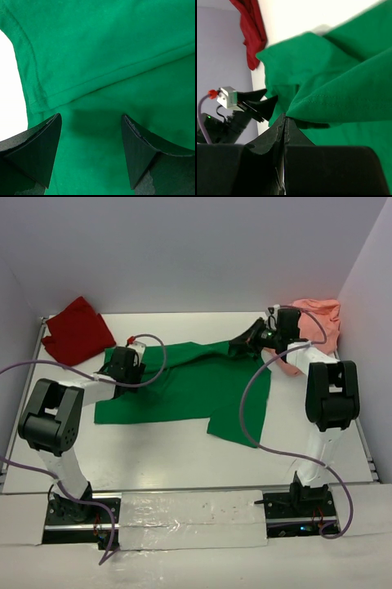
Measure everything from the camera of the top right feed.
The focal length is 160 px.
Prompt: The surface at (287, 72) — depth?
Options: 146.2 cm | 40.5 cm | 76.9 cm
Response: 40.5 cm

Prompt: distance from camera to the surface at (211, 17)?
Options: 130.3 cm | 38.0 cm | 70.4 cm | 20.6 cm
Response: 70.4 cm

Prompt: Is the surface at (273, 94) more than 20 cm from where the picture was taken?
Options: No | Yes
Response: Yes

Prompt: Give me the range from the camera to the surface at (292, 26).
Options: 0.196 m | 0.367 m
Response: 0.367 m

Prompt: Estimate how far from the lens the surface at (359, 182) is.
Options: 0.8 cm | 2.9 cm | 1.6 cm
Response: 2.9 cm

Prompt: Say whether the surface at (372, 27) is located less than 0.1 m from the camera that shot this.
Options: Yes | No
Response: No

